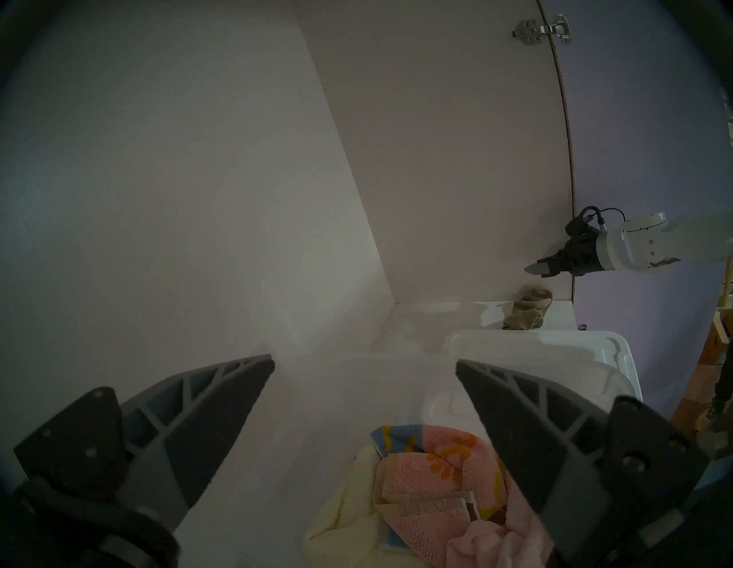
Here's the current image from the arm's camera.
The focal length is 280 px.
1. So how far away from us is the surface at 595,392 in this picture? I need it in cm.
28.1cm
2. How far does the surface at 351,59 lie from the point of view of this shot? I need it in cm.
59.3cm
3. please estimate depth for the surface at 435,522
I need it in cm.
31.6cm
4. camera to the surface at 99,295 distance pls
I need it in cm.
27.5cm
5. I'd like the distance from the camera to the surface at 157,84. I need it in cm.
32.3cm
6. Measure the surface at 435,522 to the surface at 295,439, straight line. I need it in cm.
22.4cm
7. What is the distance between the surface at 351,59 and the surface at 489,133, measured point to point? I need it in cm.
36.2cm
